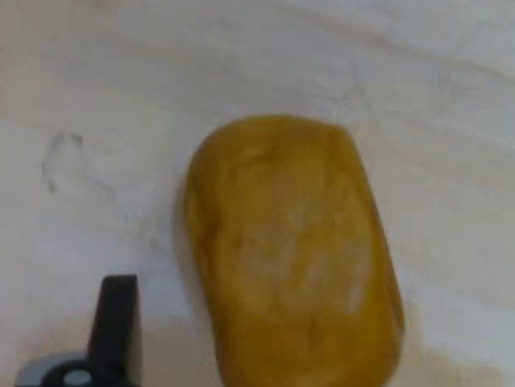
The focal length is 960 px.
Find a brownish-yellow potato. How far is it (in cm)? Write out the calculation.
Location: (295, 266)
Opposite edges: (205, 296), (387, 249)
Span in pixels = sqrt((387 - 205)**2 + (296 - 249)**2) = 188 px
Real span ~ 5.2 cm
Depth = focal length * real span / span in pixels = 960 * 5.2 / 188 = 26.6 cm
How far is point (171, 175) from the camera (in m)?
0.330
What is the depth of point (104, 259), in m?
0.327
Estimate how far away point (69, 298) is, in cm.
32.6
